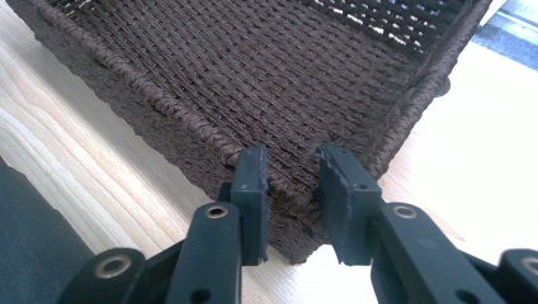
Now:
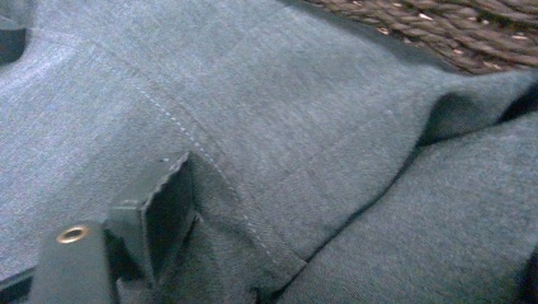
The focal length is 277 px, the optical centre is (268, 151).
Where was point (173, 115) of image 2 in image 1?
out of view
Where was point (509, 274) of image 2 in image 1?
out of view
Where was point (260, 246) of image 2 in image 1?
out of view
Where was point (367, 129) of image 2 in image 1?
out of view
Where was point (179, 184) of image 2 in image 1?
on the gripper
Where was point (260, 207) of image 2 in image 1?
out of view
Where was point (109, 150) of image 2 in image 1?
out of view
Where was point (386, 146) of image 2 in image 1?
out of view
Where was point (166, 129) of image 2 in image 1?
out of view
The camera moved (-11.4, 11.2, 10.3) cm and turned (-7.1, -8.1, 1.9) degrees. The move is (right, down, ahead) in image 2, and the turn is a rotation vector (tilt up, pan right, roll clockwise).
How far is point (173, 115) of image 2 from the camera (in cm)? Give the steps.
In image 1: out of view, so can't triangulate
Estimated depth ≈ 9.3 cm
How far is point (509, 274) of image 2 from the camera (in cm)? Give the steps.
In image 1: out of view, so can't triangulate
Estimated depth ≈ 5.8 cm
